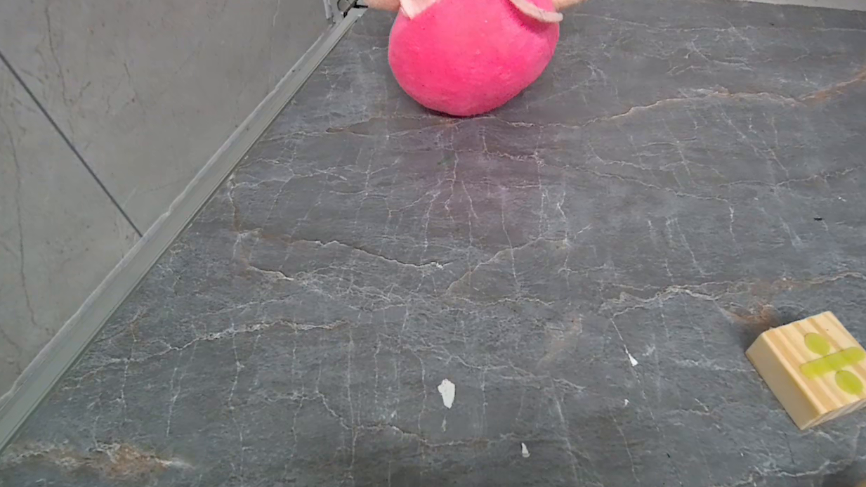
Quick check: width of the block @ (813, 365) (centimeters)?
Approx. 3 cm.
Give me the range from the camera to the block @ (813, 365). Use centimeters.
Approx. 16 cm.
